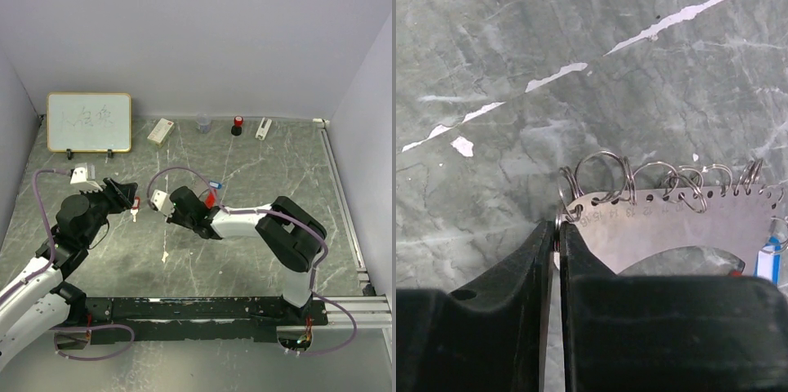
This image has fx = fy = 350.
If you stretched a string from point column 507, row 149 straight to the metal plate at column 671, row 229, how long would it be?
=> The real-world distance between point column 507, row 149 and the metal plate at column 671, row 229 is approximately 9.7 cm.
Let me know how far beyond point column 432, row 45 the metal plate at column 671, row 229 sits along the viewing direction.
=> The camera's distance to the metal plate at column 671, row 229 is greater than its distance to point column 432, row 45 by 6.9 cm.
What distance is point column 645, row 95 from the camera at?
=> Measured from the camera, point column 645, row 95 is 17.0 cm away.
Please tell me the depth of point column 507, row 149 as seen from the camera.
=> Seen from the camera, point column 507, row 149 lies at a depth of 14.2 cm.
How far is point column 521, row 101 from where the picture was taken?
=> The estimated depth of point column 521, row 101 from the camera is 14.1 cm.
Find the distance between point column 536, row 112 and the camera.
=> Relative to the camera, point column 536, row 112 sits at a depth of 14.5 cm.
